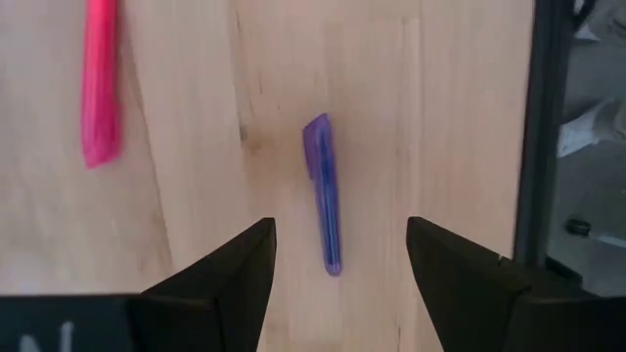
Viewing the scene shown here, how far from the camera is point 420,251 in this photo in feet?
0.312

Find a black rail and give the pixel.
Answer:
(548, 148)

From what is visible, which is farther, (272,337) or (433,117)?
(272,337)

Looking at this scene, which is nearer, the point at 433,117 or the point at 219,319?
the point at 219,319

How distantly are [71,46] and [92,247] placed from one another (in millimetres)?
104

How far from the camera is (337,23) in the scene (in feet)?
0.500

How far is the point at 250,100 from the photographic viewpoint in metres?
0.159

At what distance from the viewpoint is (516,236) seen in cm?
18.5

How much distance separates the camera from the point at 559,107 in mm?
166

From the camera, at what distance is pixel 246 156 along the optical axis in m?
0.165

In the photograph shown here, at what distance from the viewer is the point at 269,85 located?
0.517ft

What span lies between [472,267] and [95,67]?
0.170 meters

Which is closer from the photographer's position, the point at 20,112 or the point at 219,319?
the point at 219,319

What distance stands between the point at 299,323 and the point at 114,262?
0.112 meters

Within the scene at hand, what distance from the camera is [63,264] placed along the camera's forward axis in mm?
175

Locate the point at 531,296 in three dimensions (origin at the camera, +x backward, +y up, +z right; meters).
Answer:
(-0.057, -0.021, 0.039)

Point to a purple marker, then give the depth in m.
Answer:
(324, 191), 0.167 m

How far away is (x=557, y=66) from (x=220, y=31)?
6.72 inches

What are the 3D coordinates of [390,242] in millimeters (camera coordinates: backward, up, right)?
(-182, -36, 43)
